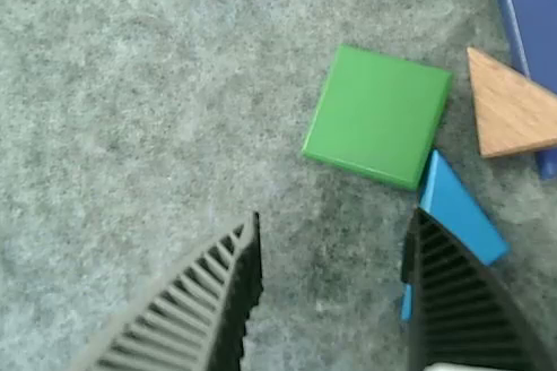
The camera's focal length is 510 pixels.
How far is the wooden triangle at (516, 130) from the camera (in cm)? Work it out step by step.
True size ≈ 1.9 cm
Endpoints: (503, 155), (542, 87)
Size in pixels = √((542 − 503)² + (155 − 87)²) = 78 px
Depth = focal length × true size ÷ size in pixels = 510 × 1.9 ÷ 78 = 12.4 cm
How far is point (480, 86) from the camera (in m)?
0.14
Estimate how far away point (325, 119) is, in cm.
13.7
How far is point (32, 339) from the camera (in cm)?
14.0
